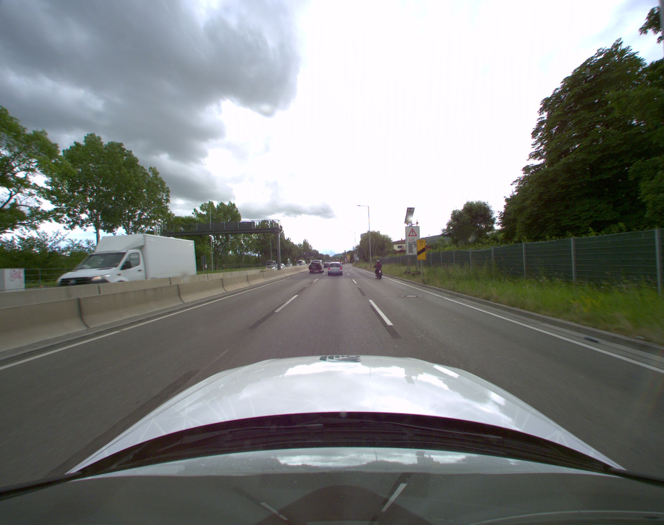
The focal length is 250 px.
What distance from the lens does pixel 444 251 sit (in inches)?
921

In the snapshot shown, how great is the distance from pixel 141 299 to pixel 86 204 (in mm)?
30659

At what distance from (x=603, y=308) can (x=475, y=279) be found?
6750 millimetres

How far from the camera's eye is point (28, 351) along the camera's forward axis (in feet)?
14.2

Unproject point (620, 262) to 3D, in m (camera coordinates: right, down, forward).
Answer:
(9.07, 0.06, 7.94)

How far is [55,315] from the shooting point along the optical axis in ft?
17.3

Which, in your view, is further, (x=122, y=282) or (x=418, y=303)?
(x=122, y=282)

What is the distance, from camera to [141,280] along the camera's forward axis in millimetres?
11853

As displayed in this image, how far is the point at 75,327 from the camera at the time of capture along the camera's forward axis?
219 inches

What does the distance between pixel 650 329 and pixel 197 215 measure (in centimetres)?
6820

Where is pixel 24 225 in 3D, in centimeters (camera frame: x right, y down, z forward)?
(-2869, -318, 2282)

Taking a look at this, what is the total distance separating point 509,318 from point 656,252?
4871 millimetres

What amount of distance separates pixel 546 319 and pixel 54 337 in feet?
36.0

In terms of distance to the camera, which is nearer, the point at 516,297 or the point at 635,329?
the point at 635,329

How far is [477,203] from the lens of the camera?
30.7 meters

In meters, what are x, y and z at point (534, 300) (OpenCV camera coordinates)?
(5.80, 1.15, 7.30)

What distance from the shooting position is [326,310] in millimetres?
7989

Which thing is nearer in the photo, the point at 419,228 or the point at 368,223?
the point at 419,228

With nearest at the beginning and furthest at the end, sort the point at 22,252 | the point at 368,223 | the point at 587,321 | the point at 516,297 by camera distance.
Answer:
the point at 587,321
the point at 516,297
the point at 22,252
the point at 368,223

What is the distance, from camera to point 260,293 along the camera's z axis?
12872 millimetres

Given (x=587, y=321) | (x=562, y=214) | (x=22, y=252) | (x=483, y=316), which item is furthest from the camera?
(x=22, y=252)

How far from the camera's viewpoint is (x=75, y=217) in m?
29.3

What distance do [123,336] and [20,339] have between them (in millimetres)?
1485
